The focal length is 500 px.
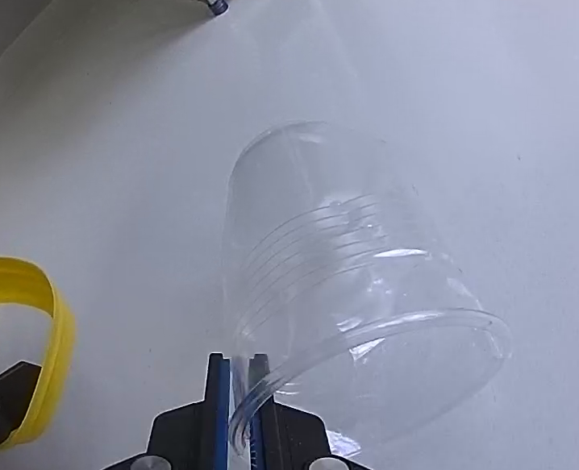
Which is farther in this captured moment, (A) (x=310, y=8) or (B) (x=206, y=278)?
(A) (x=310, y=8)

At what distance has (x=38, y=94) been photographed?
409 mm

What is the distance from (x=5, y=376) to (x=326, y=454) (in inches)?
4.24

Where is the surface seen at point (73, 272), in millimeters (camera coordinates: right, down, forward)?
(-121, 21, 260)

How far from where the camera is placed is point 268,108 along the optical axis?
25.2 centimetres

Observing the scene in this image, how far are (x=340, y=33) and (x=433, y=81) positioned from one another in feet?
0.225

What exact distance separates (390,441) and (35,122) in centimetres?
38.2

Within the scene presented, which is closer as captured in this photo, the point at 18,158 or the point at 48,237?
the point at 48,237

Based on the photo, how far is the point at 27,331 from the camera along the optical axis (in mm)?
257

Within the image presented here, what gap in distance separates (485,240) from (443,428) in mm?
67

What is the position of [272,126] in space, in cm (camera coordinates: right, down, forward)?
(-0.8, -5.4, 24.3)

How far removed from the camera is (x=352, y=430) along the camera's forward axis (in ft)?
0.464

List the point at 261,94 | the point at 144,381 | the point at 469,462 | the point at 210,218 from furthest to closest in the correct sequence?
the point at 261,94 > the point at 210,218 > the point at 144,381 > the point at 469,462

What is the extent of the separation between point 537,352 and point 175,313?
0.493 ft

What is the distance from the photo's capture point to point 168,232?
0.241m

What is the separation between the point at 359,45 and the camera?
245 millimetres

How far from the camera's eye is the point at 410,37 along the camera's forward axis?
23.2 centimetres

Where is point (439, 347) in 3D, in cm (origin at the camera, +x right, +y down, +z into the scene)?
(4.5, 3.3, 14.1)

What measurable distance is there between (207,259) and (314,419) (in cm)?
13.4

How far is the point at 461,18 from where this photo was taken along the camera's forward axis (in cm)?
22.4

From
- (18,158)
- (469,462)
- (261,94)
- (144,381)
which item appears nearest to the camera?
(469,462)

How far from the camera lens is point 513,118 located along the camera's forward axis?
0.186 m
